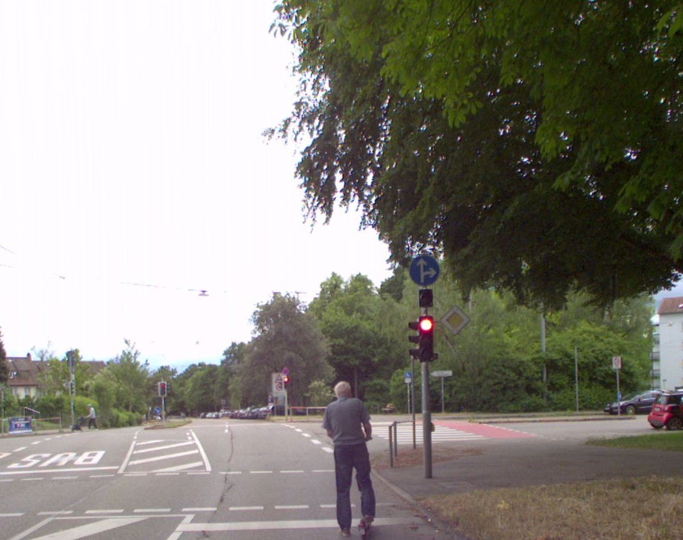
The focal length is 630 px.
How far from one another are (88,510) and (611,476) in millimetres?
8532

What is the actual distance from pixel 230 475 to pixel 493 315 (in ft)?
105

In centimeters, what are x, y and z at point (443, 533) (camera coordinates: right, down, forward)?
(119, 302, 701)

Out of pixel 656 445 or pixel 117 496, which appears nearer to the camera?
pixel 117 496

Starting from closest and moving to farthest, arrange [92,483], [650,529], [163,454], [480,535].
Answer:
1. [650,529]
2. [480,535]
3. [92,483]
4. [163,454]

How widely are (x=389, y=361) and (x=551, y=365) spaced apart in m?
20.7

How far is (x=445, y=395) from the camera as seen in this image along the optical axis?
43.1 m

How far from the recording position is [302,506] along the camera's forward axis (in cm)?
895

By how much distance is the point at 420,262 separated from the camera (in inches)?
493

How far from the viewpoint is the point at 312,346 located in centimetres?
5226

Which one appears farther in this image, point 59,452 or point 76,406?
point 76,406

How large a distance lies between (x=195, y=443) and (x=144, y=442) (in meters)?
2.52

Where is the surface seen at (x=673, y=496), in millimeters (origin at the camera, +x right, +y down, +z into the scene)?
(3691, 2493, 6968)

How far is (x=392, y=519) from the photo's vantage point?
7.92 metres

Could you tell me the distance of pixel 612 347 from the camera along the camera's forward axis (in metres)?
44.5

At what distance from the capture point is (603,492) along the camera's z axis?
25.3 feet

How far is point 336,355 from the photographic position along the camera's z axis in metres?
61.3

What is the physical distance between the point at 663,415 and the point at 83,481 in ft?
74.0

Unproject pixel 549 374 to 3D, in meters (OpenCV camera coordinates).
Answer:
(13.98, 7.13, 43.63)

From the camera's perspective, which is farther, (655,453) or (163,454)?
(163,454)

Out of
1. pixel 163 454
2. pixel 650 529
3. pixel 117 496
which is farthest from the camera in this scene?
pixel 163 454

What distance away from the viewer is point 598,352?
43.9 metres

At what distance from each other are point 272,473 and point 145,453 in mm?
6868
